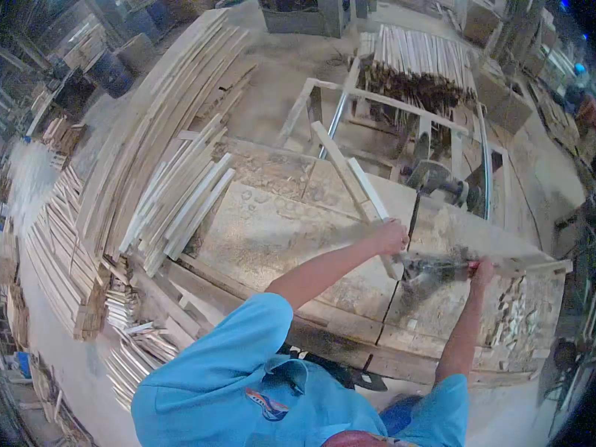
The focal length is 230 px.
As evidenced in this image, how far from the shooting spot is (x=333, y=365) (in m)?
0.540

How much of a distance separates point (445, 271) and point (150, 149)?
6.417ft

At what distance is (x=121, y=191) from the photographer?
53.36 inches

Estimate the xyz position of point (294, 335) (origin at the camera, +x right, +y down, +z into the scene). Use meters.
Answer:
(-0.006, 0.310, 0.580)

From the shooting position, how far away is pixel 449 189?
747 millimetres

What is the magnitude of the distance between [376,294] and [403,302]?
0.296 feet

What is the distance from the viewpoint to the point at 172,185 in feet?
2.406

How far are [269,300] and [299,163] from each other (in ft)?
1.788

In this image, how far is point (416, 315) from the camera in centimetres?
57.5

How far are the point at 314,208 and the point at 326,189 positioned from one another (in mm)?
79

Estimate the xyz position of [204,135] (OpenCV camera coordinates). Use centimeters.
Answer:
(-36.9, -34.9, 81.2)

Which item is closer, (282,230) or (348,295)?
(348,295)

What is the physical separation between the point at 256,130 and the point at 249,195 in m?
1.290

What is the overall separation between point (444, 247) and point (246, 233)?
63.6 cm

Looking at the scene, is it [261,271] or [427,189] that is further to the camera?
[427,189]

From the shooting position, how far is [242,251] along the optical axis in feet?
2.242

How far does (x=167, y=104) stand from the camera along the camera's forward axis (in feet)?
4.649

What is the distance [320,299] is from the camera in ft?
2.022

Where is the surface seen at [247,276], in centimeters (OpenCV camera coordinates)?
(-14.9, 15.8, 66.1)

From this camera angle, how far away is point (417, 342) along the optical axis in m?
0.537
